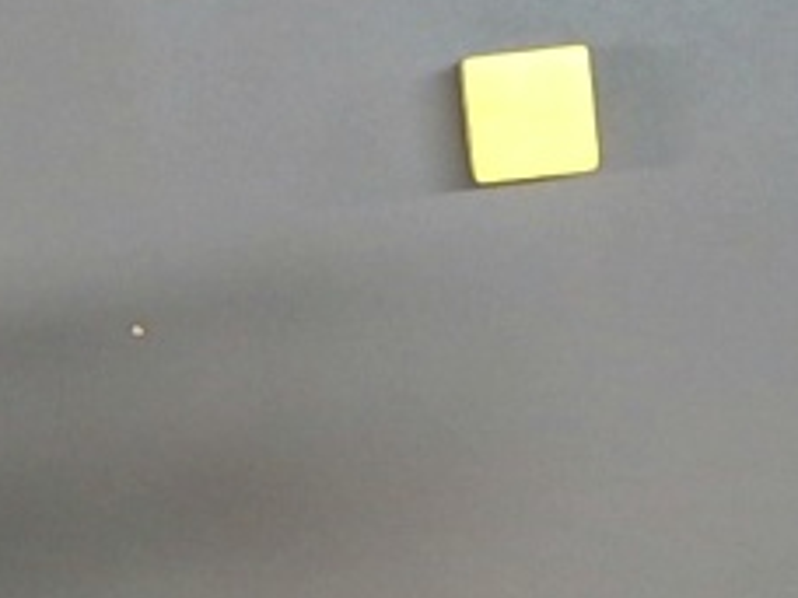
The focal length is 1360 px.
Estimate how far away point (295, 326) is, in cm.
59.7
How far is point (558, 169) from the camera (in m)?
0.533
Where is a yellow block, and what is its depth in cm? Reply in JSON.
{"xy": [526, 99], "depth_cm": 52.8}
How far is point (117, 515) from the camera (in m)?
0.615
